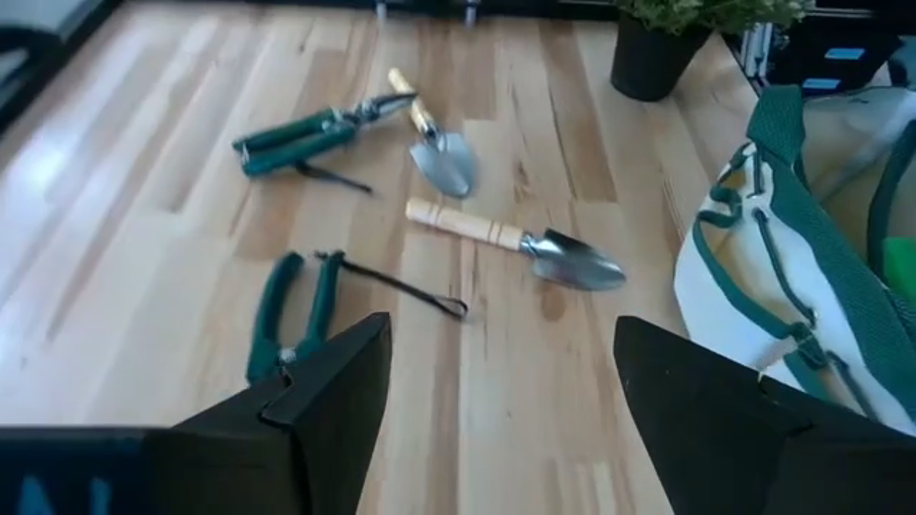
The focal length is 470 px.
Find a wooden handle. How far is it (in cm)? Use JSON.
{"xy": [427, 213], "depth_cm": 36.7}
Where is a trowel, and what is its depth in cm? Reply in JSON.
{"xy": [570, 263], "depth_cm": 35.2}
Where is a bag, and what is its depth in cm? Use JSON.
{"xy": [790, 308], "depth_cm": 22.6}
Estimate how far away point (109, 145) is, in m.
0.41
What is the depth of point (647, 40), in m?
0.44
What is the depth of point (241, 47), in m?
0.52
